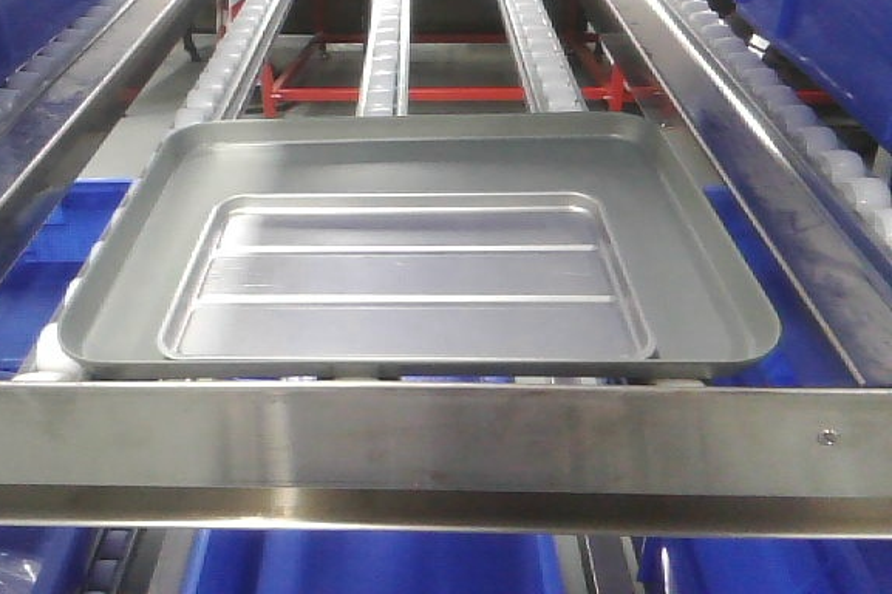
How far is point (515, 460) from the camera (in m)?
0.342
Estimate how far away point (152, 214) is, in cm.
47.6
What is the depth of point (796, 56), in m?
0.648
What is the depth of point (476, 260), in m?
0.421
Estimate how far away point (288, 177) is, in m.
0.515
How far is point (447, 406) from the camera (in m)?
0.325
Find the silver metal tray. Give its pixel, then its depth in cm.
(294, 245), 44.0 cm
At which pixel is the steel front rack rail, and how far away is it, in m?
(544, 458), 0.343 m
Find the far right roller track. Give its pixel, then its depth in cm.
(847, 167), 52.2 cm
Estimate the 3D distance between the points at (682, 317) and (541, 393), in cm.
11.0
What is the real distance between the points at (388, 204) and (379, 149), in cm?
8.6
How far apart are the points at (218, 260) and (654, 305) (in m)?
0.238
